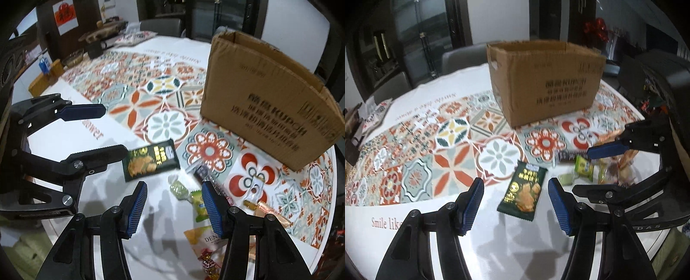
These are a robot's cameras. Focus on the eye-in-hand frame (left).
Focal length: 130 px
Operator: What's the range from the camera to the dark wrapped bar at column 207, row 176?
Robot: 6.9 inches
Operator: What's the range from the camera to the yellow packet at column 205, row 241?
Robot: 5.3 inches
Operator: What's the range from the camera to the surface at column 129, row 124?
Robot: 9.7 inches
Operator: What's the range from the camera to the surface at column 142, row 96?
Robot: 11.2 inches
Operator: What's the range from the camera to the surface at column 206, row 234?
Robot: 5.5 inches
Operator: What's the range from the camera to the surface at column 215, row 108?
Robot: 8.0 inches
